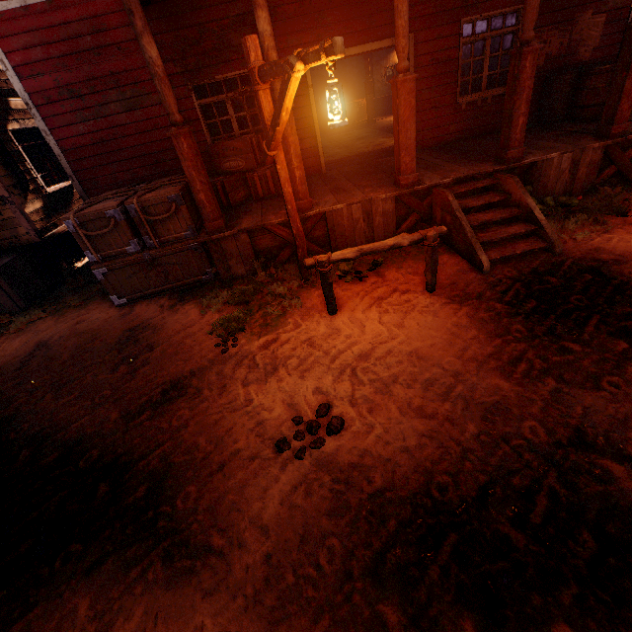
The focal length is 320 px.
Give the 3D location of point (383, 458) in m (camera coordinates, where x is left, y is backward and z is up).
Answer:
(-0.60, -2.80, -1.26)

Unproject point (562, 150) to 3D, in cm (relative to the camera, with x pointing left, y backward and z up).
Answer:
(-450, -577, 302)

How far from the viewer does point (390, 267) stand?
5520 millimetres

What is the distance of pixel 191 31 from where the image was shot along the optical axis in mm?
6305

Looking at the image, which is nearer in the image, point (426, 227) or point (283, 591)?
point (283, 591)

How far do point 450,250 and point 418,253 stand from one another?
1.80 ft

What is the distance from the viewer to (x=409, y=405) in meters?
3.19

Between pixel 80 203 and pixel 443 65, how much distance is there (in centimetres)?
1077

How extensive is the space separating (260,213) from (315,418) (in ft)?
14.2

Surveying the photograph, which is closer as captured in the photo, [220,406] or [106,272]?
[220,406]

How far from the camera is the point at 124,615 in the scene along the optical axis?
2.24 metres

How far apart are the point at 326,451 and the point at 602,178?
7.66 meters

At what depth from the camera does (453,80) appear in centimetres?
740

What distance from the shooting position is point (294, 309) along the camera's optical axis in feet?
16.5

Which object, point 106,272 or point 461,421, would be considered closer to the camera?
point 461,421

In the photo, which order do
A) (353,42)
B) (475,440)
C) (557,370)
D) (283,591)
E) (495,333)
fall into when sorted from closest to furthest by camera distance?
1. (283,591)
2. (475,440)
3. (557,370)
4. (495,333)
5. (353,42)

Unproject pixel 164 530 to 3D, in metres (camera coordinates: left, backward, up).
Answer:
(1.28, -2.66, -1.81)

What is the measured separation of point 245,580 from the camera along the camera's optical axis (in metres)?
2.28

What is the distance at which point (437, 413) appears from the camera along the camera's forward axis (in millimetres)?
3059

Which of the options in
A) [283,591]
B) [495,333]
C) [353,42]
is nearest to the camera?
[283,591]

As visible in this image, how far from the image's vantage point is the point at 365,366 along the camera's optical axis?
3.72 meters

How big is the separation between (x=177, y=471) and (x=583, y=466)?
3515 millimetres

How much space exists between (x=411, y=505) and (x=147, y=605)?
2.05 metres
